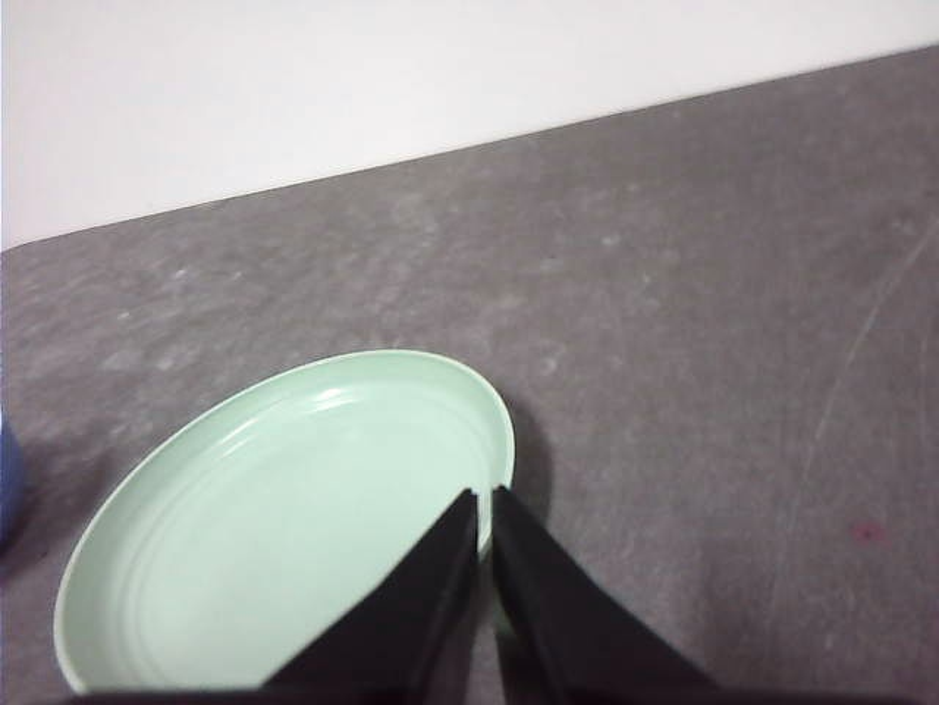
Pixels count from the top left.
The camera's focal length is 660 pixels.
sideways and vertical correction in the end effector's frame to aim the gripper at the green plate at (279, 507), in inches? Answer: 3.8 to the left, 4.5 down
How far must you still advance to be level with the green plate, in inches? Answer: 6.5
